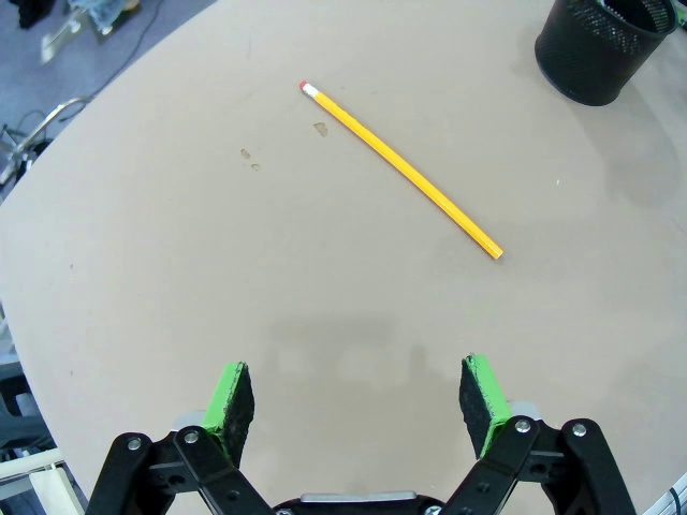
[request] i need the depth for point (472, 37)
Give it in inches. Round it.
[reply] Point (472, 37) sits about 10 inches away.
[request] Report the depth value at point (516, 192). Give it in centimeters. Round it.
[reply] Its depth is about 24 centimeters.
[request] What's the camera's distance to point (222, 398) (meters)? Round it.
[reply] 0.11 meters from the camera.
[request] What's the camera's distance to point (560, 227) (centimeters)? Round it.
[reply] 23 centimeters, roughly.
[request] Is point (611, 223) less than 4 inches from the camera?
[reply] no
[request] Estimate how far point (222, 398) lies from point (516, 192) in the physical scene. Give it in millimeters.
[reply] approx 217 millimeters
